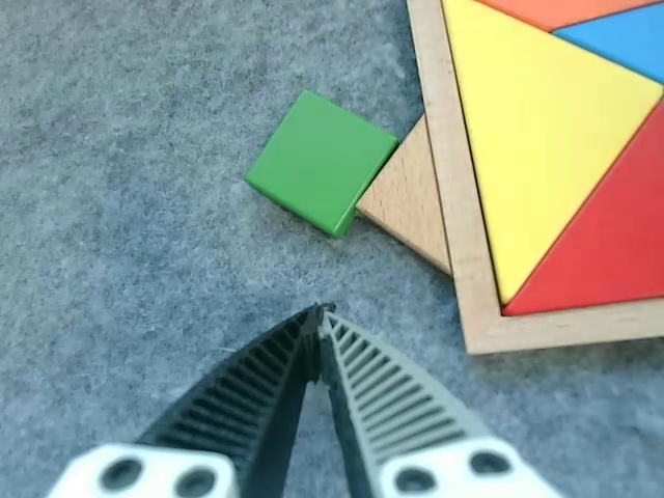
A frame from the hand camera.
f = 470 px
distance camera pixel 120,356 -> approx. 15.9 cm
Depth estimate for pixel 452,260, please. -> approx. 12.7 cm
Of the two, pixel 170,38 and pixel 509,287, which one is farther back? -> pixel 170,38
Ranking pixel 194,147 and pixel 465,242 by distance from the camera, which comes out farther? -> pixel 194,147
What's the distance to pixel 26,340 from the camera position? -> approx. 17.1 cm
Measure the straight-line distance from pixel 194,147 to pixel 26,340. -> approx. 9.4 cm
